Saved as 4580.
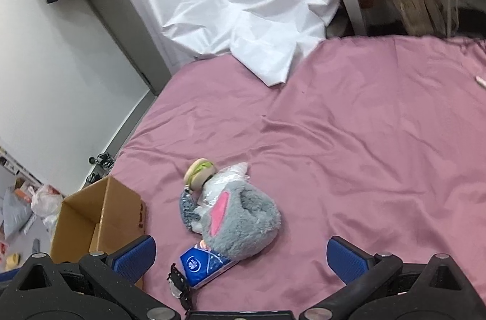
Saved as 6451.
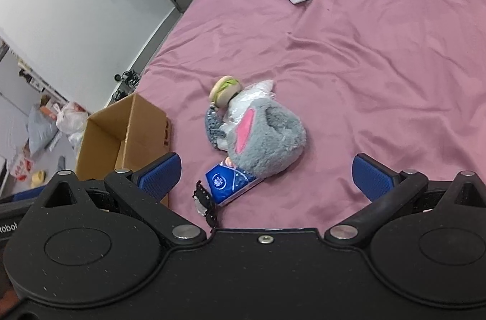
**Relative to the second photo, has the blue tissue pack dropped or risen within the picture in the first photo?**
dropped

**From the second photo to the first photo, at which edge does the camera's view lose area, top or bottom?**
bottom

